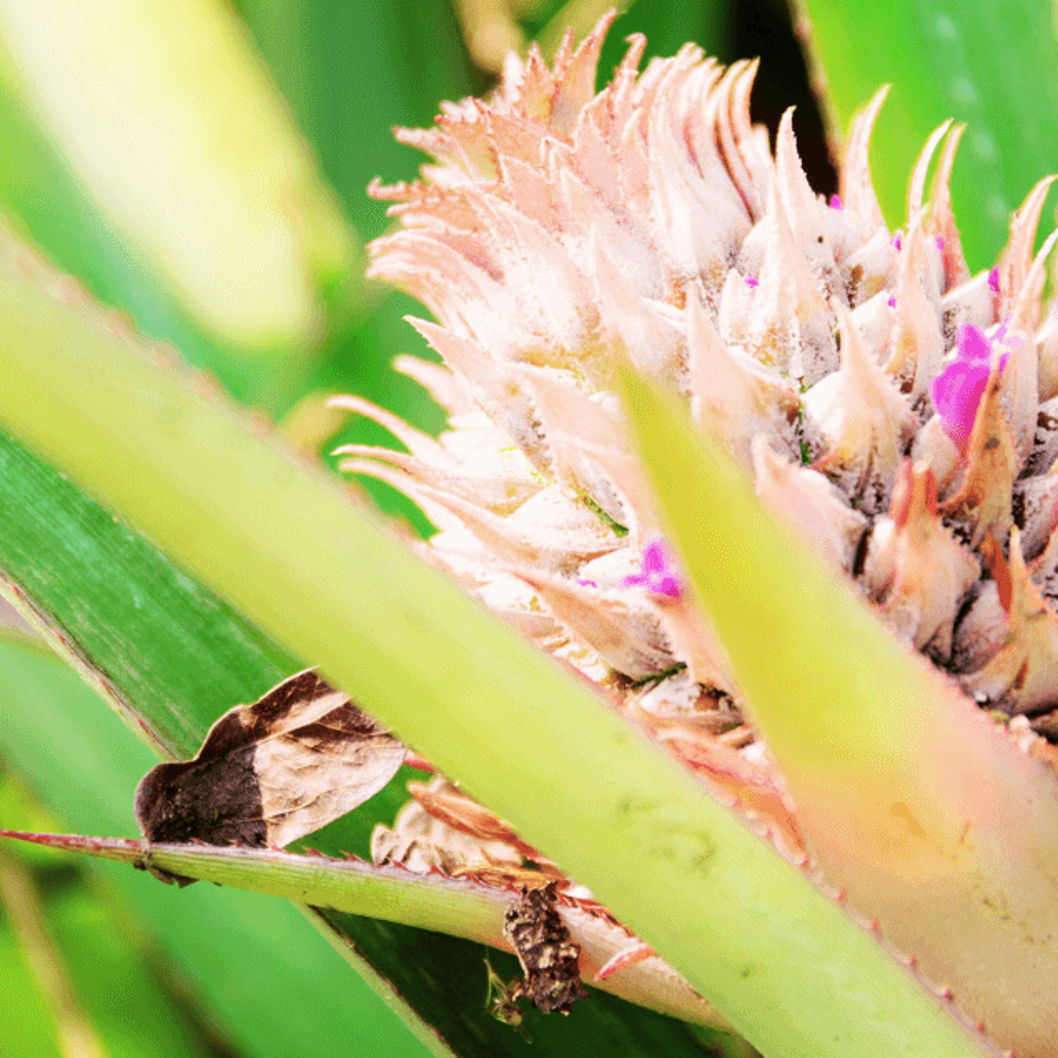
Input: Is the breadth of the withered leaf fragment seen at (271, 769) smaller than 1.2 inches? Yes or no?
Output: Yes.
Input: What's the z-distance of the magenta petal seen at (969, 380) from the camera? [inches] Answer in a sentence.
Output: From the viewpoint of this photo, the magenta petal seen at (969, 380) is 8.6 inches away.
